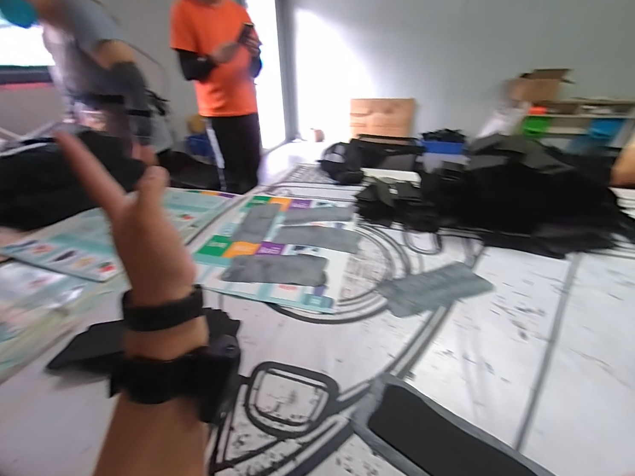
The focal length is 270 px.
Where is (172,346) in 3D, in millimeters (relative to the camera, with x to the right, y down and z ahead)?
(-126, 94, 234)

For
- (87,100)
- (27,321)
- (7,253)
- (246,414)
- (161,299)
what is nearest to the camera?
(161,299)

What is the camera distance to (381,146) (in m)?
1.70

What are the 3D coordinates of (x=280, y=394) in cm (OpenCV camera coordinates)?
(-5.2, 22.2, 38.3)

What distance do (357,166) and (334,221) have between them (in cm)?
46.3

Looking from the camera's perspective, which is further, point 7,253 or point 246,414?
point 7,253

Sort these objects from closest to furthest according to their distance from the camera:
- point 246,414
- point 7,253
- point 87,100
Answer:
point 246,414 → point 7,253 → point 87,100

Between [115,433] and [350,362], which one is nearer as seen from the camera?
[115,433]

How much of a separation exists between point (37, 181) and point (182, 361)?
42.65 inches

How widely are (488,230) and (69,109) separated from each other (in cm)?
169.4

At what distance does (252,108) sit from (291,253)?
1425 mm

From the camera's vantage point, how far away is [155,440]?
0.23m

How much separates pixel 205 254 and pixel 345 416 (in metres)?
0.47

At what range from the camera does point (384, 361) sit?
42.2 centimetres

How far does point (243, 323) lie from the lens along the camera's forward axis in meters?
0.49

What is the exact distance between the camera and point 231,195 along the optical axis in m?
0.97

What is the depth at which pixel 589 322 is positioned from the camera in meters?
0.48

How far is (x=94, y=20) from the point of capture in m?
1.06

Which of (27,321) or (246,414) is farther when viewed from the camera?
(27,321)

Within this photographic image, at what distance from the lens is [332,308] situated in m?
0.52

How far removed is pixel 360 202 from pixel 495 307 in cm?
45.7

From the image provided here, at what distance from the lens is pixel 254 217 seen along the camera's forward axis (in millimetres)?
808

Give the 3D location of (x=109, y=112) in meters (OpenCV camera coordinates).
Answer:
(-0.907, -0.547, 1.175)
